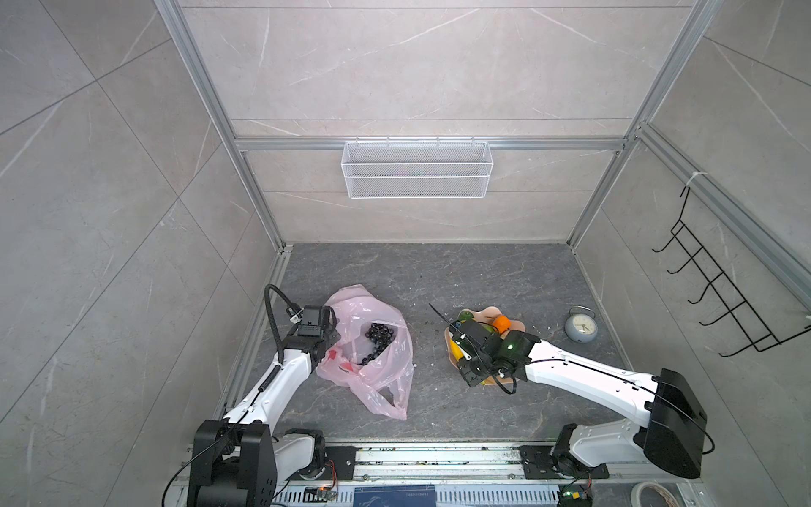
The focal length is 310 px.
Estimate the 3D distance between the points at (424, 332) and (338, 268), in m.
0.41
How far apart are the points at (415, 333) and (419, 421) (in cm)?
26.0
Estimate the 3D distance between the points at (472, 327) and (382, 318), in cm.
30.1
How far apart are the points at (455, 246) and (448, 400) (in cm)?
59.3
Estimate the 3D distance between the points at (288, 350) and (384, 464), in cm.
40.4
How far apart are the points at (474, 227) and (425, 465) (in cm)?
82.1
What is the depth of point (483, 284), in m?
1.10
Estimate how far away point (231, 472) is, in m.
0.42
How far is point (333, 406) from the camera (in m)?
0.84
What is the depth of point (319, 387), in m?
0.87
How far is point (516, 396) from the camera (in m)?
0.85
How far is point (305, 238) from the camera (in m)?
1.25
